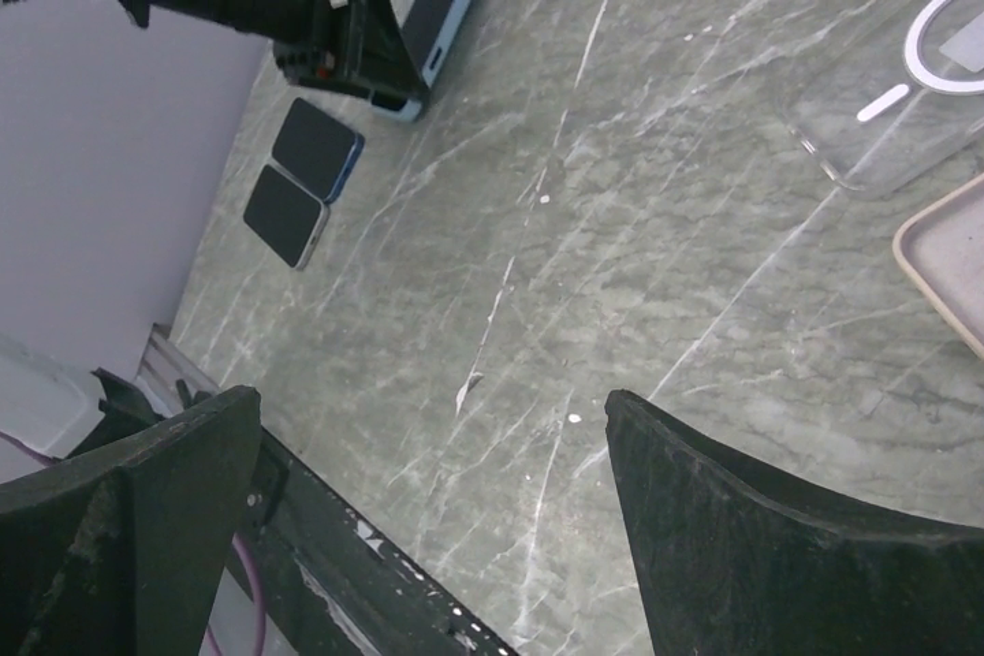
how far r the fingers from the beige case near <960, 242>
9.0 inches.
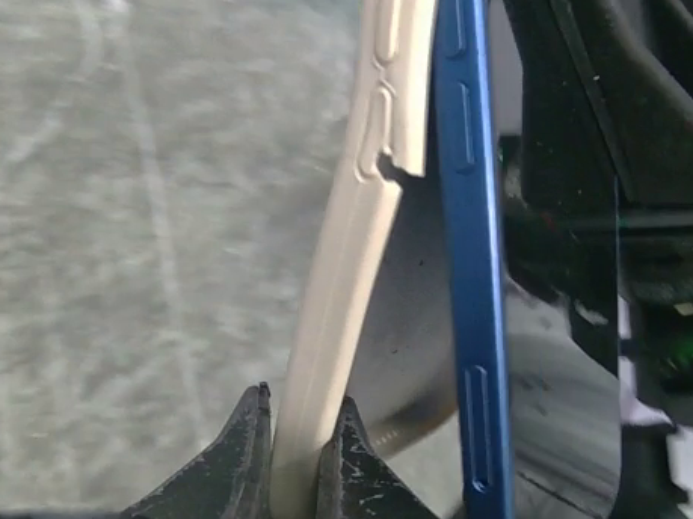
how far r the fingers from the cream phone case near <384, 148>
2.6 inches.
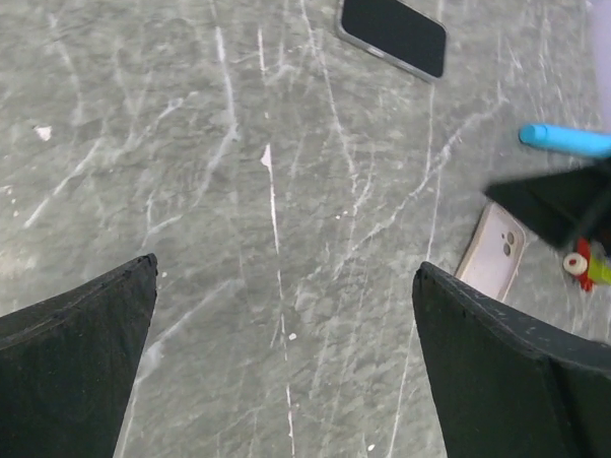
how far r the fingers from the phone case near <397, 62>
15.7 inches.
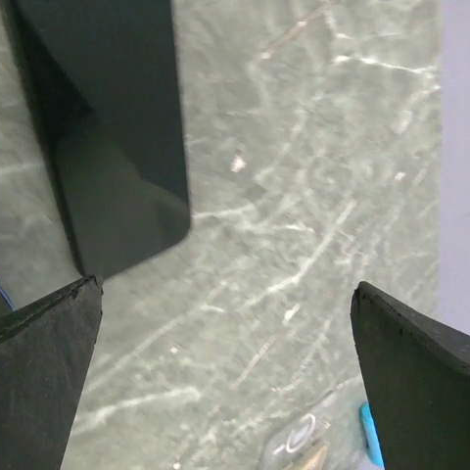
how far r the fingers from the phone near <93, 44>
4.6 inches.
